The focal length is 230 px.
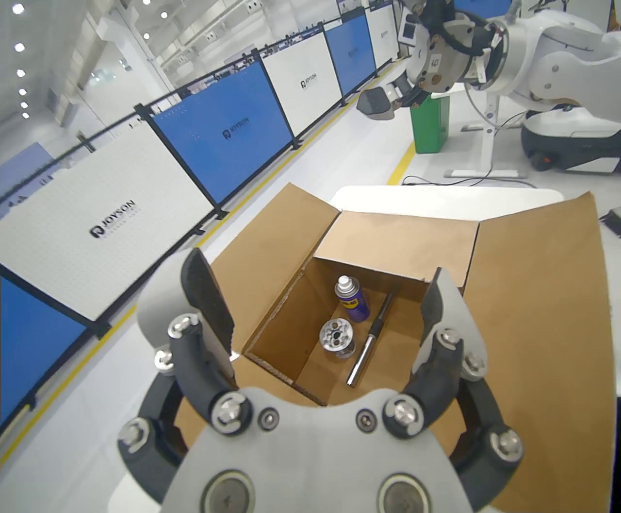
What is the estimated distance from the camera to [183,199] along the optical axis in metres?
2.127

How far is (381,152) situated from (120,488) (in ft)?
8.289

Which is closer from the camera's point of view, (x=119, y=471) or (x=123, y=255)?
(x=119, y=471)

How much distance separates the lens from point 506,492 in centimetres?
13.2

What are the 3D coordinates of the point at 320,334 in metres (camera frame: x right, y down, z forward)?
(0.007, 0.135, 0.402)

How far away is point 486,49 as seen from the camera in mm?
224

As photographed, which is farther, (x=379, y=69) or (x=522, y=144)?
(x=379, y=69)

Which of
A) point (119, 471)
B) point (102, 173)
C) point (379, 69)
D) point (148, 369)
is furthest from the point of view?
point (379, 69)

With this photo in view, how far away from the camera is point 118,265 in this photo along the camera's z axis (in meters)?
1.842

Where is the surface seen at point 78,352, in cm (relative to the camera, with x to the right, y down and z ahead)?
(-192.2, 77.8, 173.8)

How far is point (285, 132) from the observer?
9.416 ft

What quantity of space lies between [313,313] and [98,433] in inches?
67.54

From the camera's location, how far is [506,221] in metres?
0.282

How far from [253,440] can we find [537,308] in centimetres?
25.3

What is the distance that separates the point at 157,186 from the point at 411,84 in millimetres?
2264

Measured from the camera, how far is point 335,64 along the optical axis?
3230 mm

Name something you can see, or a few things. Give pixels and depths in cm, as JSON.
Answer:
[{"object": "blue spray can", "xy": [352, 303], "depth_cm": 39.9}, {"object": "metal rod", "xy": [370, 334], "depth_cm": 40.9}]

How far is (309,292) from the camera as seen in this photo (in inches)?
16.20
